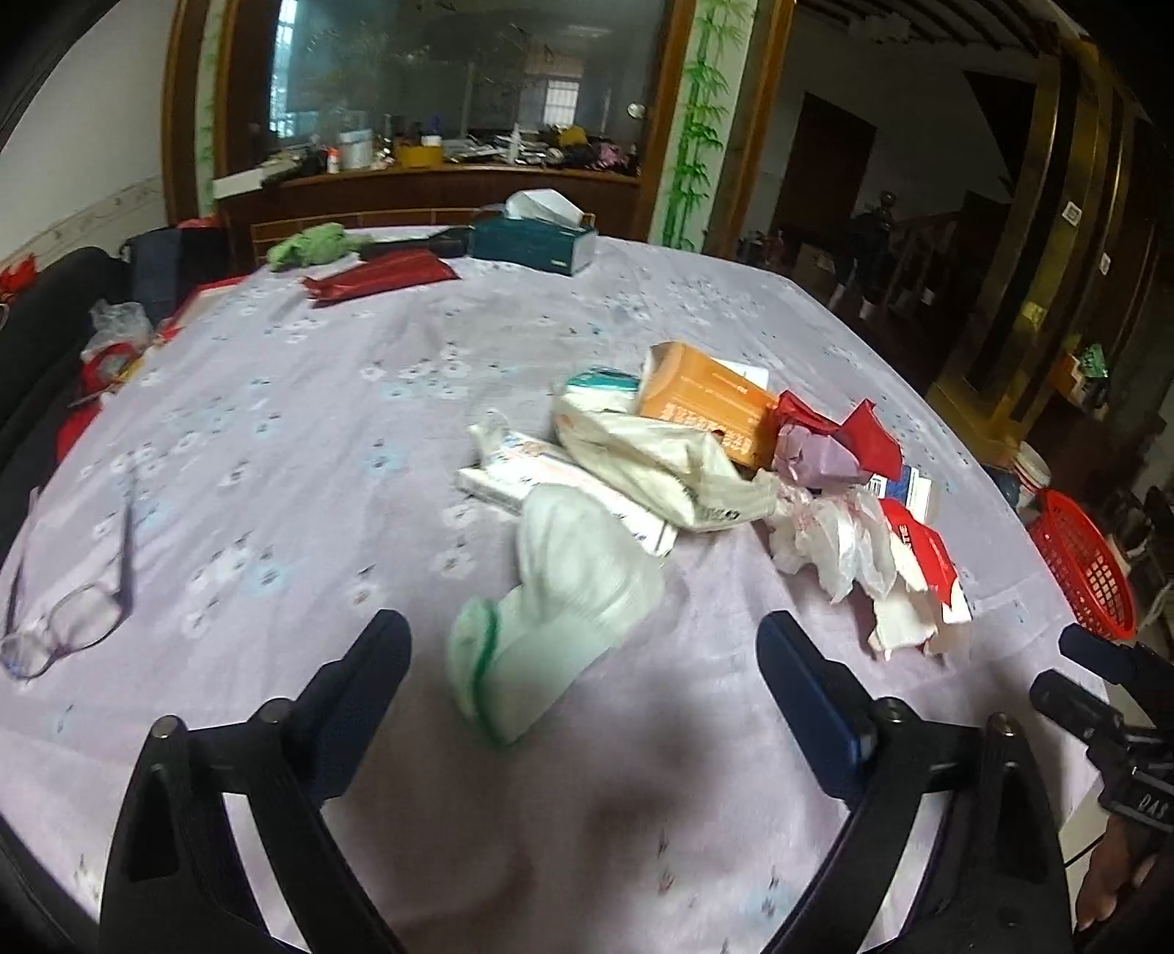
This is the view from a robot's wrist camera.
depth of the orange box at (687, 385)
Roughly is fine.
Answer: roughly 23 centimetres
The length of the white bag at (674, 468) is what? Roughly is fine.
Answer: roughly 11 centimetres
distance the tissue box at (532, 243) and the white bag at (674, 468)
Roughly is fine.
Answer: roughly 43 centimetres
